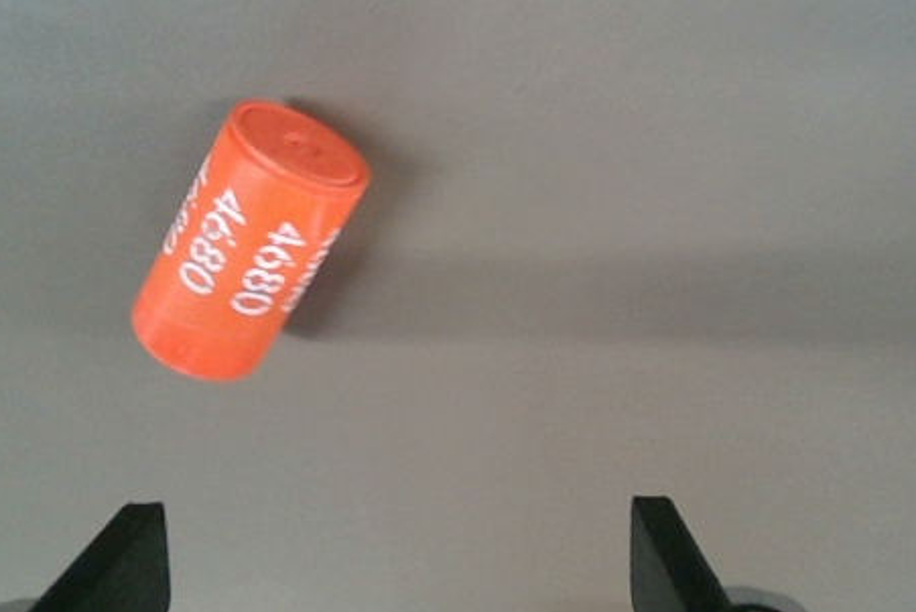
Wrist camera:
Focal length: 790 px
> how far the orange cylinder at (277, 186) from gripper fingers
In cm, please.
9.9 centimeters
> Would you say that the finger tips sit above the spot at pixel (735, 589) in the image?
yes
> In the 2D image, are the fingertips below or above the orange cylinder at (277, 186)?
below
